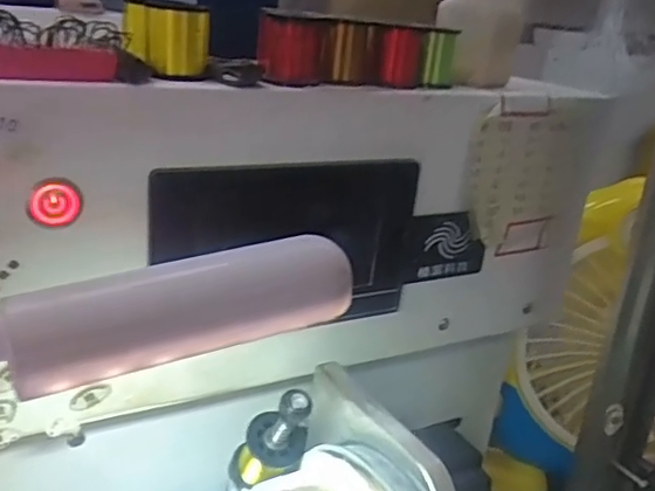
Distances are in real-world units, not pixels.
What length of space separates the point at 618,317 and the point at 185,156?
24.7 cm

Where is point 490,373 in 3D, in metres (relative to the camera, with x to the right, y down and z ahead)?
(0.123, 0.096, 0.499)

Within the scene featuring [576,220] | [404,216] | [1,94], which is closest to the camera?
[1,94]

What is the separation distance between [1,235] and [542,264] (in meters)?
0.312

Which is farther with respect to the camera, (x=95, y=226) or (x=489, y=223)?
(x=489, y=223)

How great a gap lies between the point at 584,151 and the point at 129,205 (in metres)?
0.260

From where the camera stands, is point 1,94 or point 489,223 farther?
point 489,223

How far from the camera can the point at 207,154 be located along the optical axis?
0.934 feet

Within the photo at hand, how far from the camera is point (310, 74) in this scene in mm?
306

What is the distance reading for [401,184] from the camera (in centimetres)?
34.1

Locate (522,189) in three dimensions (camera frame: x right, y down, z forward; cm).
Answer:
(11.2, -3.2, 38.1)

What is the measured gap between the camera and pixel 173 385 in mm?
322

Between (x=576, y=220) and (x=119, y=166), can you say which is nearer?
(x=119, y=166)

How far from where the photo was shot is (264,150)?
0.300 meters

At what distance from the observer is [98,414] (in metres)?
0.303

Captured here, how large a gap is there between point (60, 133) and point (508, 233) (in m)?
0.252

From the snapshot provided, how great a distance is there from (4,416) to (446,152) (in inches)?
9.53

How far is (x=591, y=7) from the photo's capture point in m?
0.553

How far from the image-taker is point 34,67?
0.246 m

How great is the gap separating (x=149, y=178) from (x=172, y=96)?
0.115 feet

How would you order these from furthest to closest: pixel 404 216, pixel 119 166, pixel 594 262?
pixel 594 262, pixel 404 216, pixel 119 166

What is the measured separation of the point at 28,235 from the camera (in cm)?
26.1

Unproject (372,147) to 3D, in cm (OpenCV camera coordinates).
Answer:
(2.2, -4.8, 32.9)
